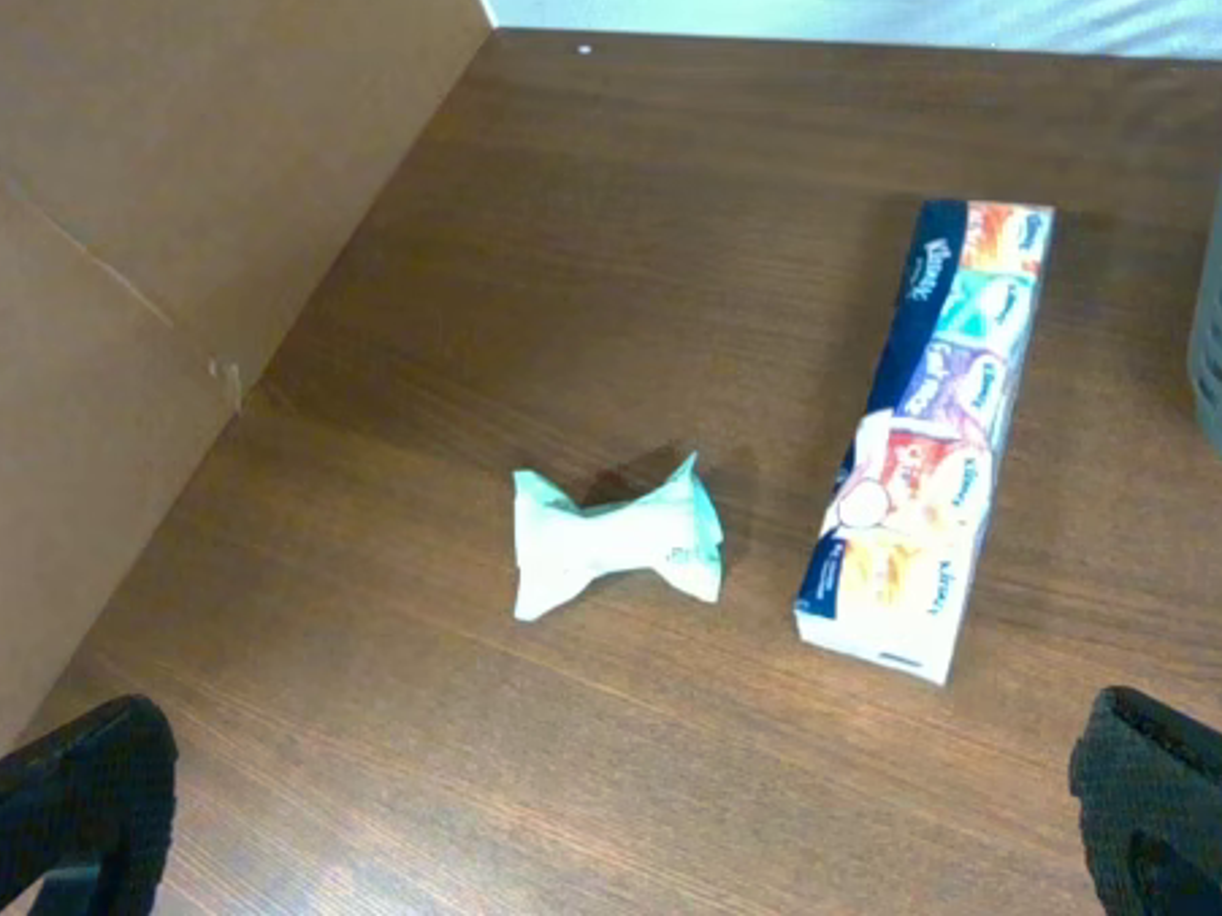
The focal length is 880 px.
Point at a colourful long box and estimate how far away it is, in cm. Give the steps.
Position in the image: (881, 600)
Endpoints: (867, 410), (1003, 449)
Size in pixels = sqrt((1003 - 867)**2 + (449 - 410)**2) = 141 px
Actual size ~ 6.9 cm
Distance = focal length * actual size / size in pixels = 880 * 6.9 / 141 = 43.1 cm
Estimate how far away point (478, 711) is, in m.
0.489
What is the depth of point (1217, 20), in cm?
56.6
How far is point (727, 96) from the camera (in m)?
0.692
